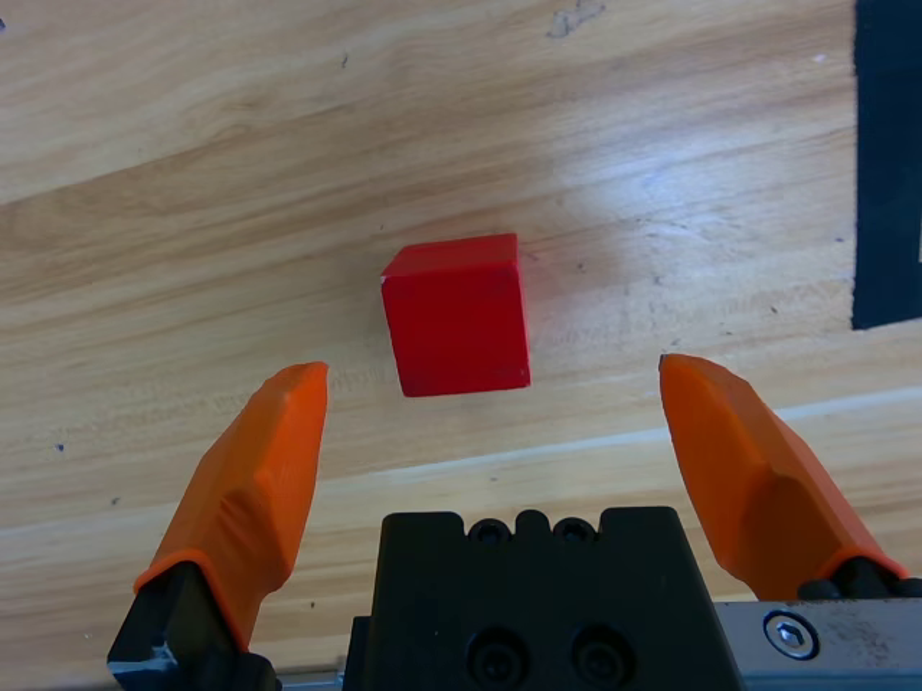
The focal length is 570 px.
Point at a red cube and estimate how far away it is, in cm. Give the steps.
Pixel: (454, 314)
Edges: (389, 325), (525, 309)
Size in pixels = √((525 − 389)² + (325 − 309)²) = 137 px
Physical size ≈ 4.0 cm
Depth = focal length × physical size ÷ size in pixels = 570 × 4.0 ÷ 137 = 16.6 cm
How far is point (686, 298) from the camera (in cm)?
19.7
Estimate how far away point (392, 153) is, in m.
0.19
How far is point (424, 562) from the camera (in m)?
0.07
